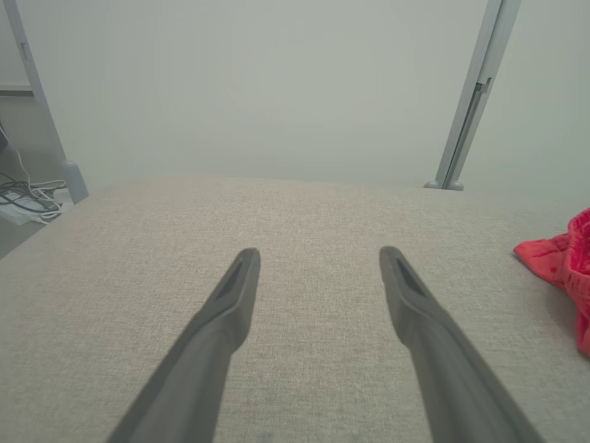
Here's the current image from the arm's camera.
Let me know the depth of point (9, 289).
approx. 0.260m

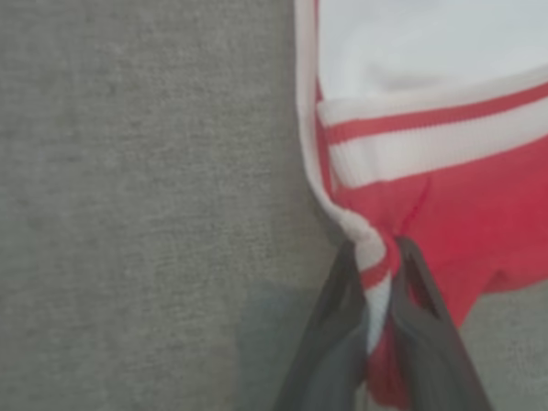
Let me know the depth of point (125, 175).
approx. 0.111m

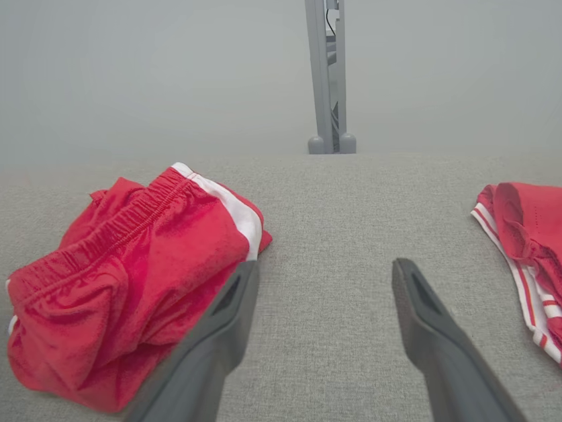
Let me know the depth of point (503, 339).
approx. 0.210m

